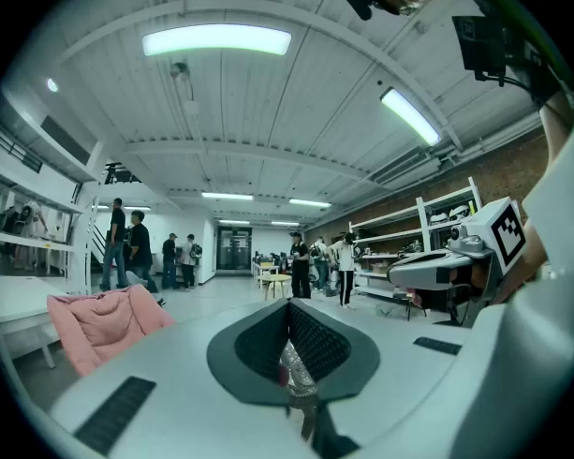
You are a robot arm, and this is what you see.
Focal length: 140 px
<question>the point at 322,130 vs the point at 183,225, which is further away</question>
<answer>point at 183,225</answer>
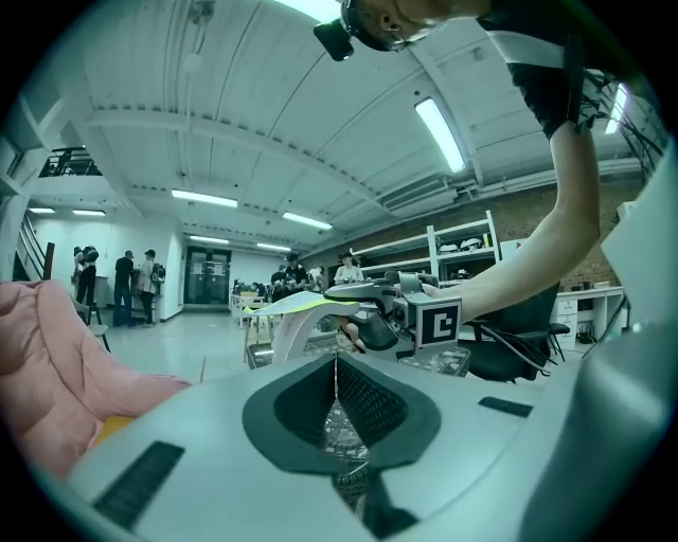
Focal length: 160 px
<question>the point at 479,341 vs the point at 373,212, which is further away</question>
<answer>point at 373,212</answer>
